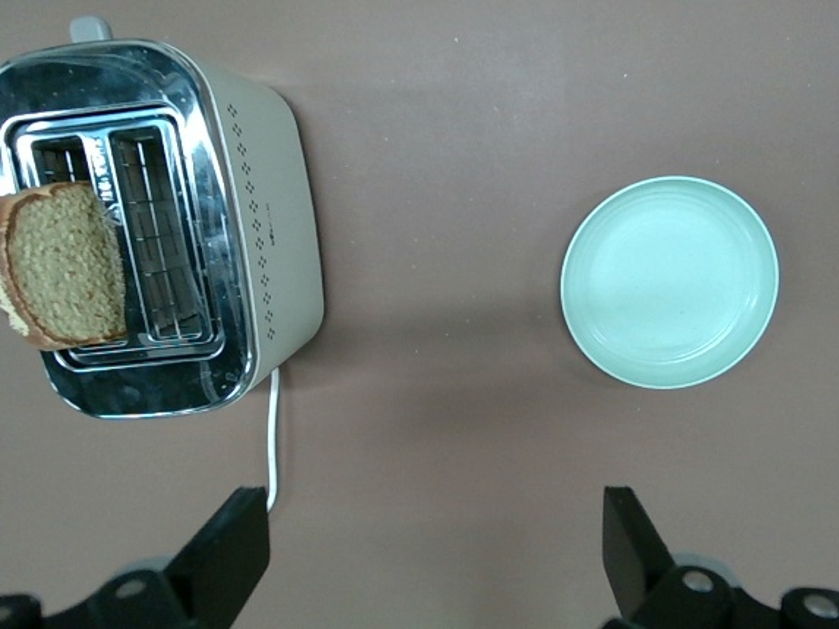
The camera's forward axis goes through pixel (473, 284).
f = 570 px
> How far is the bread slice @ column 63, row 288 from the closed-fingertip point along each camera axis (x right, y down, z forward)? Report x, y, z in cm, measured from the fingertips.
(-24.9, -5.9, 19.2)
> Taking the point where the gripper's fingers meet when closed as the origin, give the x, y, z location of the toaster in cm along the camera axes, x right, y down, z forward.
(-17.1, -14.7, 19.2)
